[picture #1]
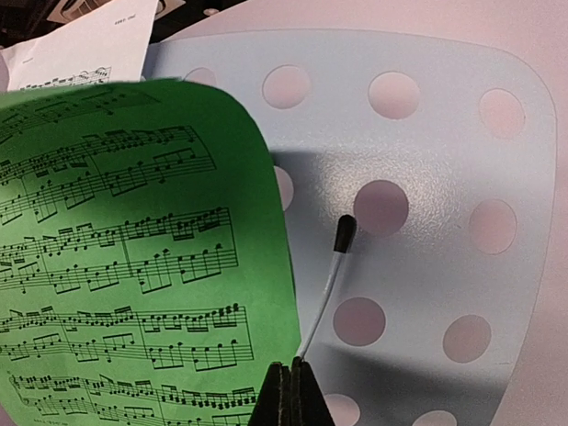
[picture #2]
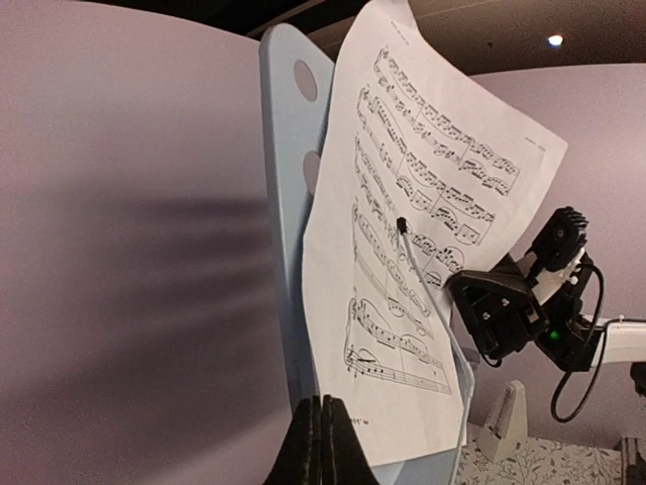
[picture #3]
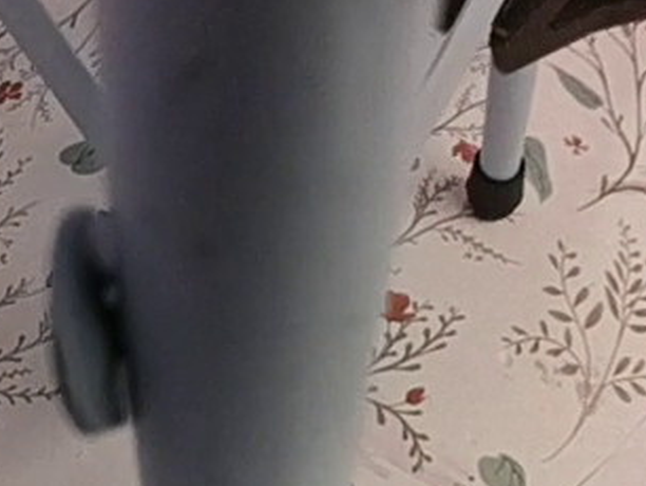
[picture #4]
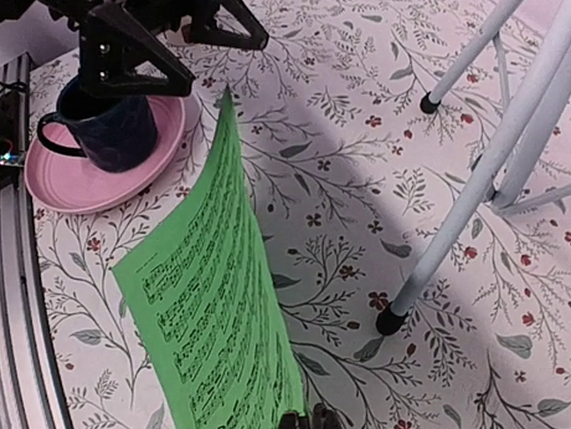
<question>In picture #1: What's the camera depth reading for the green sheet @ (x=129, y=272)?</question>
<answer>11.0 cm</answer>
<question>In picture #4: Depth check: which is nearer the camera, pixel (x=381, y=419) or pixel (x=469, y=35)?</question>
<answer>pixel (x=381, y=419)</answer>
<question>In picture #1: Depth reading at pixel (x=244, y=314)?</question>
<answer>11.7 cm</answer>
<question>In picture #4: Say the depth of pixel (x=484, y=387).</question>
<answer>28.1 cm</answer>
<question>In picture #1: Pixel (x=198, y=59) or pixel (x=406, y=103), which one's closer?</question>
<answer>pixel (x=406, y=103)</answer>
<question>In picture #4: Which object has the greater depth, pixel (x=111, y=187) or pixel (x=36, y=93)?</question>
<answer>pixel (x=36, y=93)</answer>
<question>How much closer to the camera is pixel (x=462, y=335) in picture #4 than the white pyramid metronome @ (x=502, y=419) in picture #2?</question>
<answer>34.7 cm</answer>
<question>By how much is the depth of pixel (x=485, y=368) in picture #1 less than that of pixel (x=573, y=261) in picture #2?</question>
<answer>14.9 cm</answer>
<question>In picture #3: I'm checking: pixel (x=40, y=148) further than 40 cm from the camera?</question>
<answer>no</answer>
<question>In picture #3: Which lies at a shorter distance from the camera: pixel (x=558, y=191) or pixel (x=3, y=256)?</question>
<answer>pixel (x=3, y=256)</answer>
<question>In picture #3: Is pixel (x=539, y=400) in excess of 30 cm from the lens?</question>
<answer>no</answer>
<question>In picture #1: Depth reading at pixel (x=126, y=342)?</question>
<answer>11.1 cm</answer>
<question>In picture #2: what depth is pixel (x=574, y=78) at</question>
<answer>59.3 cm</answer>
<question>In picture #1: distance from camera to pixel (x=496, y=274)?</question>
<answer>9.3 cm</answer>
